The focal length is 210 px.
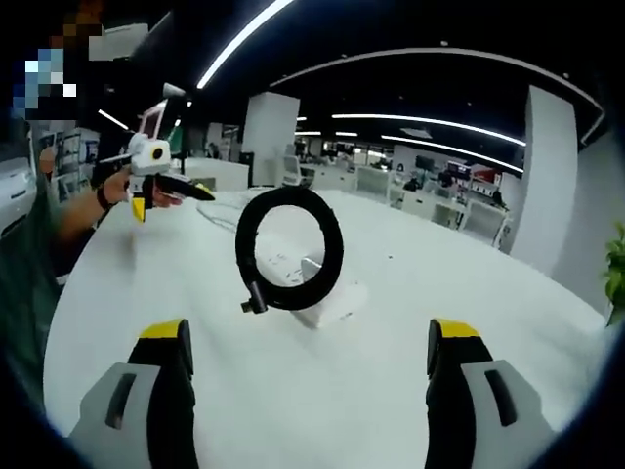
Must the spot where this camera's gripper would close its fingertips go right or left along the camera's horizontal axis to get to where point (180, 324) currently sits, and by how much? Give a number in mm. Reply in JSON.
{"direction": "left", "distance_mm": 78}

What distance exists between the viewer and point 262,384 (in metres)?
0.139

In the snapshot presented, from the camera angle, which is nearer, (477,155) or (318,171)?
(318,171)

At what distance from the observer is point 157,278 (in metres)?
0.234

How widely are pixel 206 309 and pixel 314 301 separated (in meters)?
0.138

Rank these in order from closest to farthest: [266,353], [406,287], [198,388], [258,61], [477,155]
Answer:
[198,388], [266,353], [406,287], [258,61], [477,155]

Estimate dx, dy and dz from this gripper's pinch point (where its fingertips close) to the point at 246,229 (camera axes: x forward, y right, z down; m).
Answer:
(0.011, -0.056, -0.059)

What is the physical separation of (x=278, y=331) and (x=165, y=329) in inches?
5.76

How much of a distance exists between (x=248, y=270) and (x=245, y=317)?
0.109 m

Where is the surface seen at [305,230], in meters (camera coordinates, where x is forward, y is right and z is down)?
(0.518, -0.016, -0.010)

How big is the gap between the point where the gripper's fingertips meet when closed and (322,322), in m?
0.100

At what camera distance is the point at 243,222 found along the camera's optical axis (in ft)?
0.454

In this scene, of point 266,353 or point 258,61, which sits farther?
point 258,61

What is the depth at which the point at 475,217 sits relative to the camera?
141.8 cm

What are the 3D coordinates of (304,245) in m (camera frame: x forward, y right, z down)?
(0.427, -0.015, 0.024)

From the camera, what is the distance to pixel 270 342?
0.187 meters

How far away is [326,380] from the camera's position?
0.153m

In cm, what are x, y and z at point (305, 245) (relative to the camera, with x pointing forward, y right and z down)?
(42.7, -1.3, 2.4)

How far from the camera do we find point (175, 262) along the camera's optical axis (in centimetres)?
28.3

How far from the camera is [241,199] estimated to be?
72.2cm

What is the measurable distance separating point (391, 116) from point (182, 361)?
5060 mm

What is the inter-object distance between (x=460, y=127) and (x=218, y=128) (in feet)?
19.447

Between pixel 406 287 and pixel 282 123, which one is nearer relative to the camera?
pixel 406 287

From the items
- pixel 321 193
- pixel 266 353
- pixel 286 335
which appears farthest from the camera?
pixel 321 193

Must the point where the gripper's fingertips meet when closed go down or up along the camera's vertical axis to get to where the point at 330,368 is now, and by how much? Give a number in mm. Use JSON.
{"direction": "down", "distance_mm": 73}

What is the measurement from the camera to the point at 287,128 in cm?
463.5

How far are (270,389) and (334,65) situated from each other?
4.074 m
